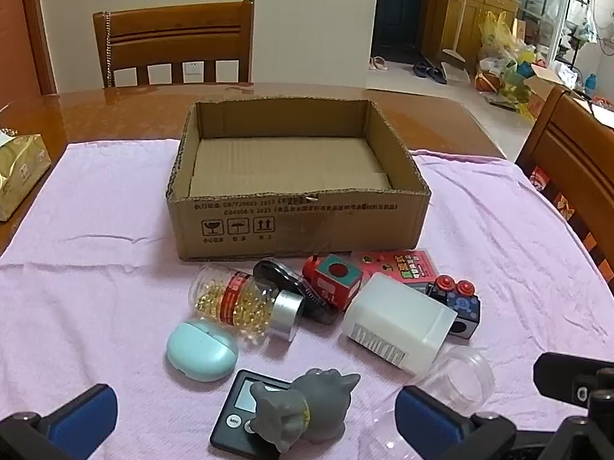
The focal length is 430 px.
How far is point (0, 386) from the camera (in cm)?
32.2
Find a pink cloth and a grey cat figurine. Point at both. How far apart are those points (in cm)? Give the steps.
Pink cloth: at (85, 299), depth ~ 39.3 cm
Grey cat figurine: at (311, 408), depth ~ 27.7 cm
Gap across the image ~ 21.5 cm
Depth gap = 39.3 - 27.7 = 11.6 cm
Distance = sqrt(gap across the image**2 + depth gap**2) = sqrt(21.5**2 + 11.6**2) = 24.4 cm
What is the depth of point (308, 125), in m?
0.578
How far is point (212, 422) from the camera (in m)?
0.314
